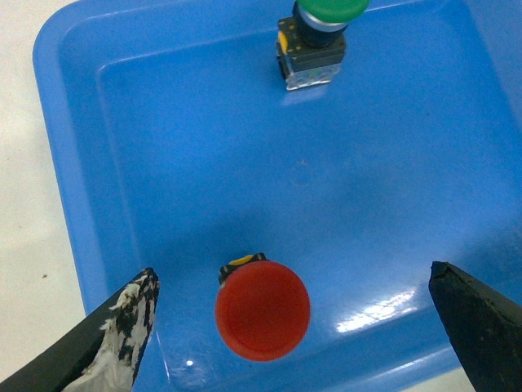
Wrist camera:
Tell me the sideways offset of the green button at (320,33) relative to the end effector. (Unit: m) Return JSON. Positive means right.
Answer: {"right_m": 0.019}
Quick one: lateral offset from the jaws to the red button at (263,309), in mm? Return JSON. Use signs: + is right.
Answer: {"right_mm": -11}
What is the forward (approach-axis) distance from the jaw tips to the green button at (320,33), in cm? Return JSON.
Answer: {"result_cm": 11.9}
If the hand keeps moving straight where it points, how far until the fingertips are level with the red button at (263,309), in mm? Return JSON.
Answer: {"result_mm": 15}
